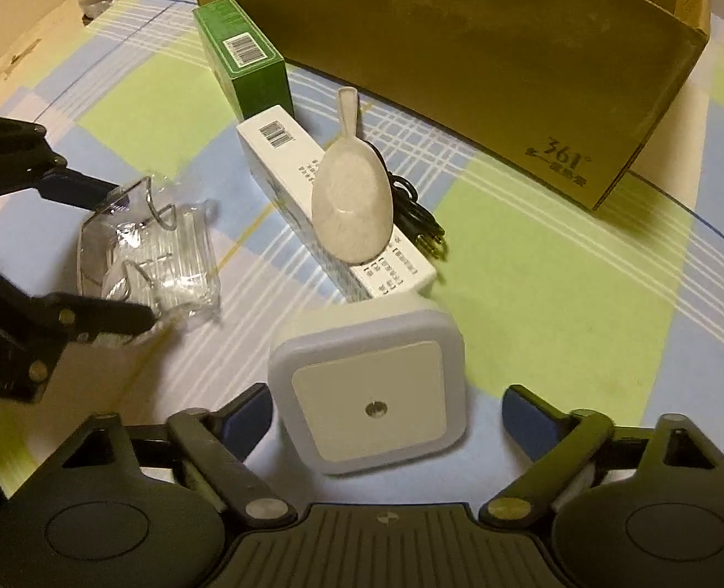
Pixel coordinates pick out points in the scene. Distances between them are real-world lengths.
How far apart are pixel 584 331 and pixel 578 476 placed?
0.141 m

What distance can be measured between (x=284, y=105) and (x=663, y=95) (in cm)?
19.6

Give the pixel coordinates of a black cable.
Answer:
[416, 218]

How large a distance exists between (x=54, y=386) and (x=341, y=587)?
0.732 ft

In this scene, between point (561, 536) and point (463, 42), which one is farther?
point (463, 42)

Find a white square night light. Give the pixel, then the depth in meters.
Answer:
(371, 401), 0.134 meters

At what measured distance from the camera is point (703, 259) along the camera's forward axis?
194 millimetres

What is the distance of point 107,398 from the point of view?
0.605 ft

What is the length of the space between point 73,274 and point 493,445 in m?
0.255

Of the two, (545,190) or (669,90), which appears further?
(545,190)

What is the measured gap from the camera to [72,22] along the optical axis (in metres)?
0.857

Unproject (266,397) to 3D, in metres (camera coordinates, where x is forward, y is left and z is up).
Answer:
(0.139, 0.033, -0.036)

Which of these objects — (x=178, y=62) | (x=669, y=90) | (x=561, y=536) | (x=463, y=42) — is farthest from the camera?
(x=178, y=62)

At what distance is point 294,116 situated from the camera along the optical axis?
0.248 m

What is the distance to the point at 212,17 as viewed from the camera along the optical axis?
0.718ft

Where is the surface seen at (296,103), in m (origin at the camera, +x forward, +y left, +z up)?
(0.253, 0.044, 0.125)

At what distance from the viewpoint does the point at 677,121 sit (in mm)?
234

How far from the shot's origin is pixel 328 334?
125 millimetres

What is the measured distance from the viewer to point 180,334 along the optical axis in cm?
19.8
